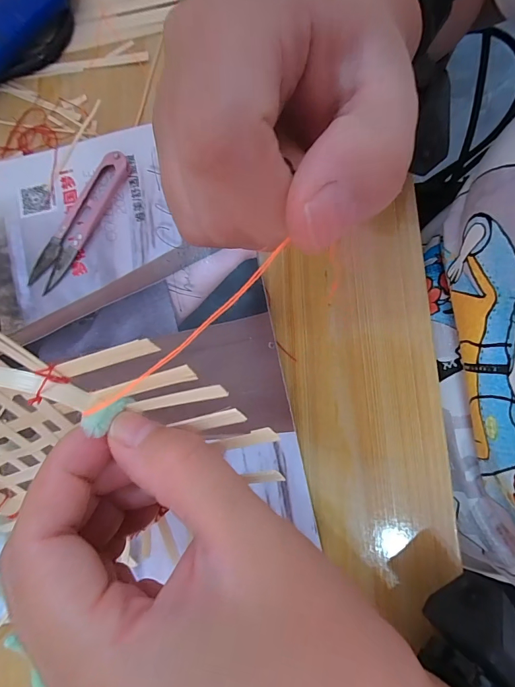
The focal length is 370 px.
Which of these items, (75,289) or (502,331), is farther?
(75,289)

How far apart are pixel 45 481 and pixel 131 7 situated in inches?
13.23

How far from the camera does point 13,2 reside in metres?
0.25

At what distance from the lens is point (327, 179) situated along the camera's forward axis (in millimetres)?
78

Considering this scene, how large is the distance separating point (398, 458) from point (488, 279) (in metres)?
0.11

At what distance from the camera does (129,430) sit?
4.52 inches

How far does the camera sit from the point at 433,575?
20.2 centimetres

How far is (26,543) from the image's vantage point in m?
0.09

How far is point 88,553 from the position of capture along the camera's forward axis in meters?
0.10

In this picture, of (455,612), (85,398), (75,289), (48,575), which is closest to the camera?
(48,575)

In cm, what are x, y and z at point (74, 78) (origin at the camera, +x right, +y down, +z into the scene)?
(-13.4, -19.5, 27.0)

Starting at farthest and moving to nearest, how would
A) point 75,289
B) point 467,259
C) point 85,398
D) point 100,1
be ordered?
1. point 100,1
2. point 75,289
3. point 467,259
4. point 85,398

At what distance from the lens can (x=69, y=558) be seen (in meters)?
0.10

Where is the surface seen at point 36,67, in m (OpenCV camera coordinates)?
(-0.162, -0.202, 0.269)

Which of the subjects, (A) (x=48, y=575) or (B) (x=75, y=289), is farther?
(B) (x=75, y=289)

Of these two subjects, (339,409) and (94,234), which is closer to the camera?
(339,409)

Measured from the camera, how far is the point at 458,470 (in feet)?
0.74

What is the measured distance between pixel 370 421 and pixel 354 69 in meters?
0.18

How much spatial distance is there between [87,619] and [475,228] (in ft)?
0.75

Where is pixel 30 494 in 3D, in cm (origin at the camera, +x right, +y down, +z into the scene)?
(-6.3, 4.2, 10.2)

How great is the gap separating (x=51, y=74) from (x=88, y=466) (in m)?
0.30

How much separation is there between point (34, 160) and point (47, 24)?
10.1cm

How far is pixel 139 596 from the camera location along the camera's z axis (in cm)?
9.7
